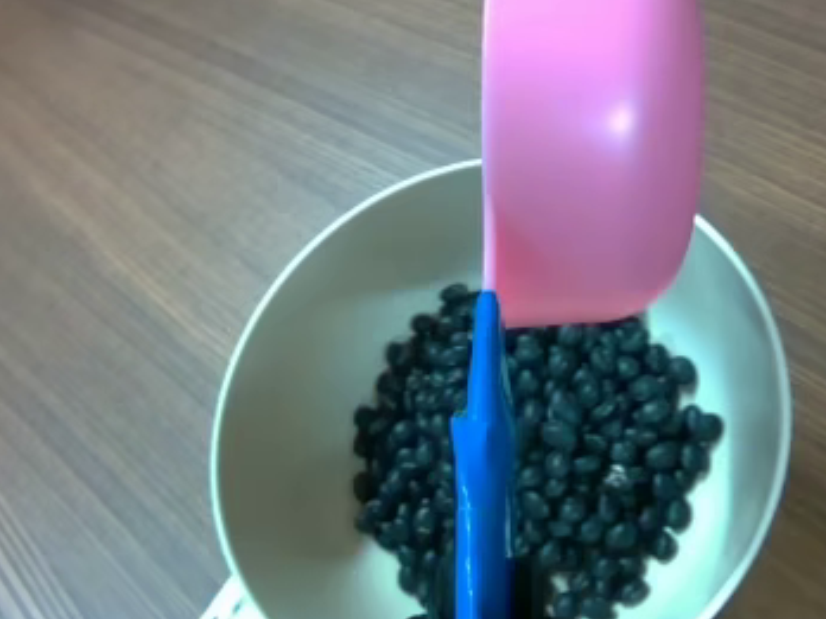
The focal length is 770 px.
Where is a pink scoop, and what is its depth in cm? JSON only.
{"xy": [592, 10], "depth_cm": 11.7}
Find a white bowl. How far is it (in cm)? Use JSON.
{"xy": [359, 281], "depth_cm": 27.0}
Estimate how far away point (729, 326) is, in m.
0.226
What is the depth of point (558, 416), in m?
0.249
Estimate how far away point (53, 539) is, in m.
0.367
